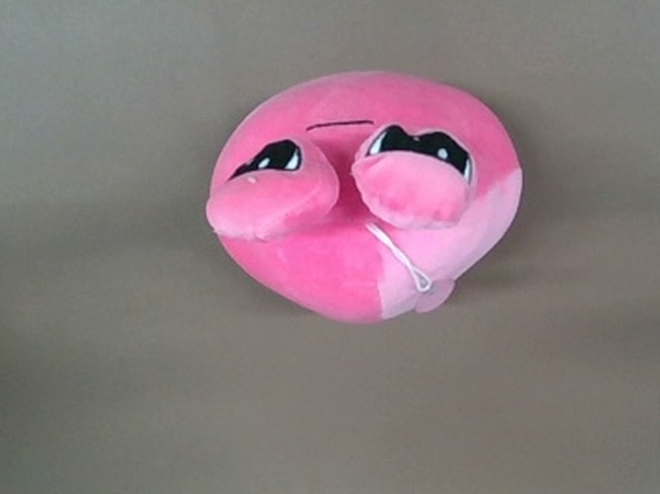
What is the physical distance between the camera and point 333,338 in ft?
1.781

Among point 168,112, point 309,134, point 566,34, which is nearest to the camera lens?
point 309,134

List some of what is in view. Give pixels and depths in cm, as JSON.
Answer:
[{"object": "toy", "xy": [361, 194], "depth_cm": 32.4}]

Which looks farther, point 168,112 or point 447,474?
point 447,474

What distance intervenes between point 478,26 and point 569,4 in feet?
0.197

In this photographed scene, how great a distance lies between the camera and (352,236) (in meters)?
0.358

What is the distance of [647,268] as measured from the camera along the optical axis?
49.5cm

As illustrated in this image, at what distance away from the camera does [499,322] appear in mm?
521

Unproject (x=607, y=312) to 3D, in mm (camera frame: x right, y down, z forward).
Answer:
(204, 48, 508)

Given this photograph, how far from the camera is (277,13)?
48.8cm

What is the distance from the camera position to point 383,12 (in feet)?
1.569

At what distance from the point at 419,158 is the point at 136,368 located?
13.63 inches

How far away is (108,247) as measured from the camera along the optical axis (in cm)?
54.8

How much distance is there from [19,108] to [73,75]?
0.047 m

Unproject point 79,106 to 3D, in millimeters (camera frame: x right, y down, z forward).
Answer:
(-171, -96, 524)

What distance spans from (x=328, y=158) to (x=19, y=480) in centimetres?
43.5

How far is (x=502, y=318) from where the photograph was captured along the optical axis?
520 millimetres

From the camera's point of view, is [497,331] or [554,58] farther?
[497,331]
